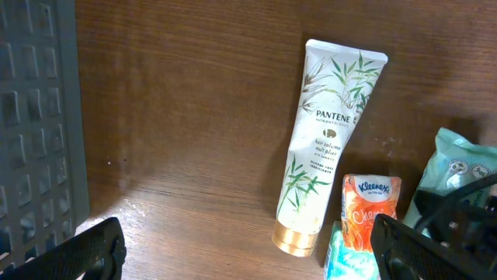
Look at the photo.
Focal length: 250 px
- If a robot mixed up left and right and fetched what it thought was the right one of the green packet near <463, 160> and the Pantene tube in this image, which would it bring, the green packet near <463, 160> or the Pantene tube?
- the Pantene tube
- Which horizontal direction in the image must a gripper holding the green packet near <463, 160> go to deliver it to the Pantene tube, right or left?
- left
- Nudging the orange tissue pack sideways with fingers on its left side in the camera's view: away from the gripper or toward the gripper?
- away from the gripper
